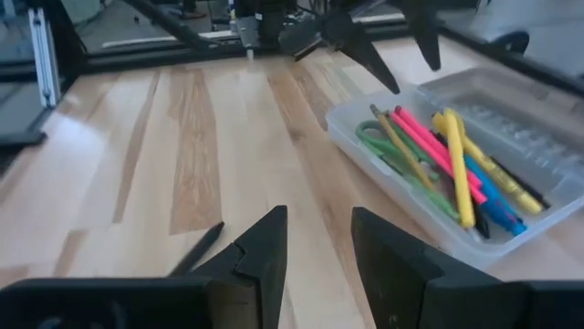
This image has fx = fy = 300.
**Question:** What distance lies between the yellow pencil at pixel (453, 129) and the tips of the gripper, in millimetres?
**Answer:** 252mm

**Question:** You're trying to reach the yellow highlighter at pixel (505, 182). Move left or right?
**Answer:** right

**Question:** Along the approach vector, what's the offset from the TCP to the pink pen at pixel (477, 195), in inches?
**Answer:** 5.2in

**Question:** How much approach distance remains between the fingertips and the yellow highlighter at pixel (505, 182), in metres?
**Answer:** 0.149m

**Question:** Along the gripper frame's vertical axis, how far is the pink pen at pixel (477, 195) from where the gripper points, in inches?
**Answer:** down by 2.2in

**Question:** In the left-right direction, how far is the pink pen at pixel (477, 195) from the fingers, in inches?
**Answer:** right by 5.8in

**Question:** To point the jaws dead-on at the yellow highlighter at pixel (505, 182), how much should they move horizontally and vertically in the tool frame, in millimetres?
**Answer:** right by 181mm and down by 50mm

